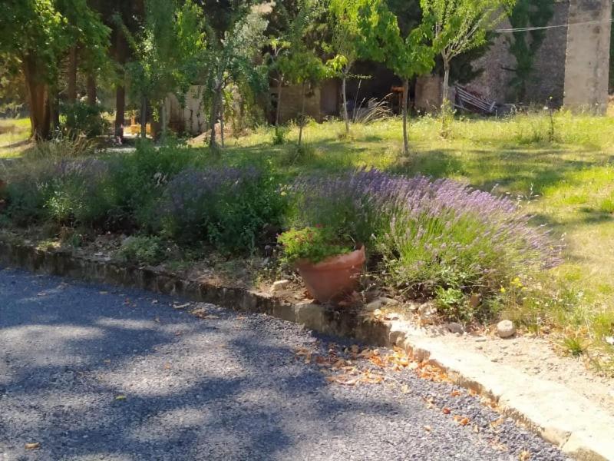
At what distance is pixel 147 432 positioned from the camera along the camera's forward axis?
10.8 ft

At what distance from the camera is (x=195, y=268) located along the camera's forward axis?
593 cm

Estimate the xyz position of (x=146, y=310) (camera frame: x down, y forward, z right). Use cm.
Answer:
(63, 540, -126)

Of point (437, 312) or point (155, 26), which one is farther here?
point (155, 26)

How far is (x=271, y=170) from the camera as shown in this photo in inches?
266

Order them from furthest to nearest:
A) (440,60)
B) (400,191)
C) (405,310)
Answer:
(440,60), (400,191), (405,310)

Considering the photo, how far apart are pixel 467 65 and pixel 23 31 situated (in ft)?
45.4

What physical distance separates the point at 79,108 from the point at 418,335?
18327mm

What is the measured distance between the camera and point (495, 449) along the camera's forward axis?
3.19m

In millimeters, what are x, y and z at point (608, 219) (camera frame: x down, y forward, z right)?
(-117, 7188, 3158)

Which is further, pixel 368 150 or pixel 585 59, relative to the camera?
pixel 585 59

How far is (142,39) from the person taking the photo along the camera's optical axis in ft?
61.4

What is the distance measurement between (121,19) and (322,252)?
664 inches

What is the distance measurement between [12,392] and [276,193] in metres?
3.11

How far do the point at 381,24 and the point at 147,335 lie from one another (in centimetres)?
793

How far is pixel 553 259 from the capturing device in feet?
16.0

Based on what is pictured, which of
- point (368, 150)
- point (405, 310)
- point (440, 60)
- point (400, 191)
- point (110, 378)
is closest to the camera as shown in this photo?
point (110, 378)

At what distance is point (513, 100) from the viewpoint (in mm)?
30016

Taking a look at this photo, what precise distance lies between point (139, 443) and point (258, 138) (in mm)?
15191

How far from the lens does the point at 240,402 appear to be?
3666 mm

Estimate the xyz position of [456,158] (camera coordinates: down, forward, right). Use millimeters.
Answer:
(-1123, 10727, 2335)

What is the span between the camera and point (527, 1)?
97.0ft
